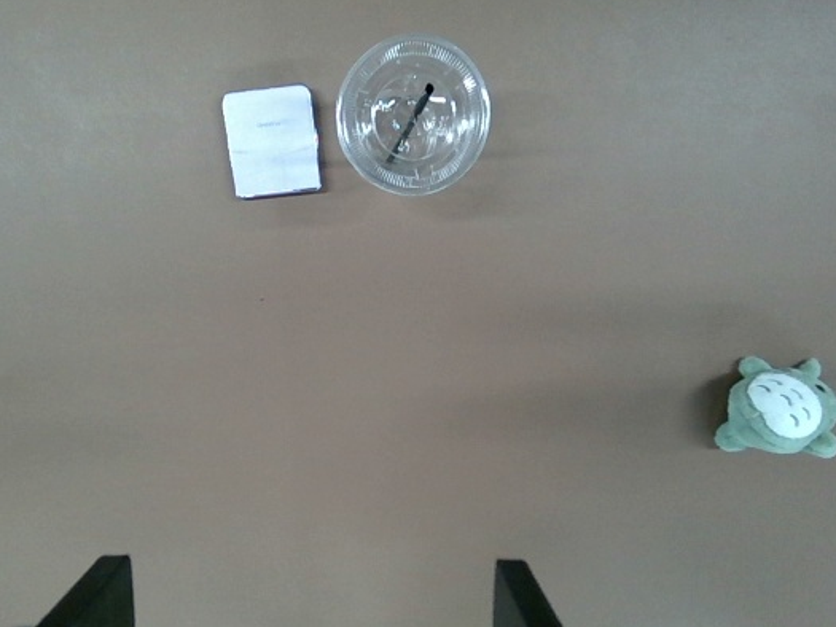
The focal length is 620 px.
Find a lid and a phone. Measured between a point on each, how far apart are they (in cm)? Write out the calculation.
Lid: pixel (413, 94), depth: about 39.0 cm
Phone: pixel (271, 142), depth: about 51.6 cm
Difference in the image plane: about 10.9 cm
Depth difference = 51.6 - 39.0 = 12.6 cm
Distance = sqrt(difference in the image plane^2 + depth difference^2) = sqrt(10.9^2 + 12.6^2) = 16.7 cm
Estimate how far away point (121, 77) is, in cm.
51.9
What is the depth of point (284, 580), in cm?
64.9
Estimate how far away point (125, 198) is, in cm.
54.6
